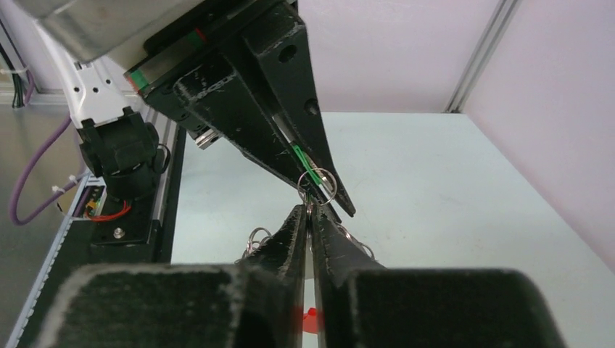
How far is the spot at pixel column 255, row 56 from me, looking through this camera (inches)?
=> 4.1
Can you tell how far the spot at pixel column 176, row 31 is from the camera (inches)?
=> 4.2
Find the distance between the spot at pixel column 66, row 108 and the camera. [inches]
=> 24.6
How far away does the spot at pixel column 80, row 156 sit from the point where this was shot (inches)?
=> 21.2
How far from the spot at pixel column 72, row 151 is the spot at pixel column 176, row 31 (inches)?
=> 22.6
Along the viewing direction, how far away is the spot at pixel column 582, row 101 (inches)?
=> 22.1
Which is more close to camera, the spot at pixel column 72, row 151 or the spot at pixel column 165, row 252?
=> spot at pixel column 165, row 252
